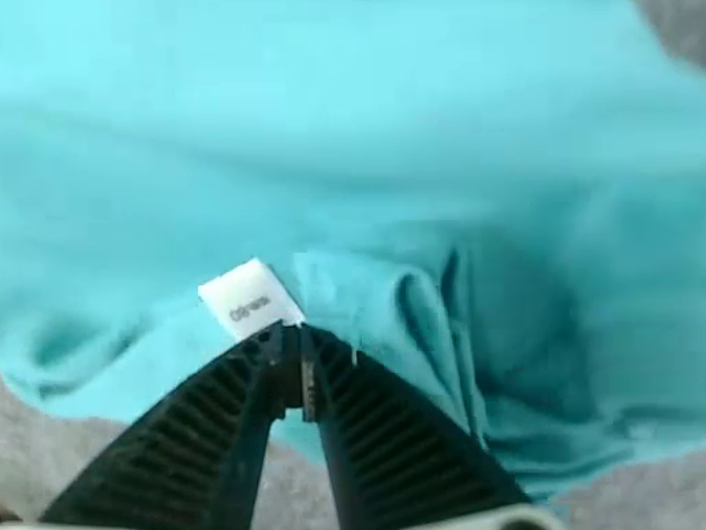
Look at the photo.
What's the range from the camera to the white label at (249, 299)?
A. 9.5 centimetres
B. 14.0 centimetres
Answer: B
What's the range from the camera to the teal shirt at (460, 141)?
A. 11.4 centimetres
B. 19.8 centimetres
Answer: A
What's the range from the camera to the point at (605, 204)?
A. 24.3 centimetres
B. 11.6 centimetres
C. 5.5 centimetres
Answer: B
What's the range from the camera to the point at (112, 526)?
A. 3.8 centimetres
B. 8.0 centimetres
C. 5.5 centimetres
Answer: B
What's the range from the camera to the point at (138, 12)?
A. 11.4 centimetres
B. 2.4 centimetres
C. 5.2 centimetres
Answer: A
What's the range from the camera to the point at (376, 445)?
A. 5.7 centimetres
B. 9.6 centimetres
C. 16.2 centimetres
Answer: B
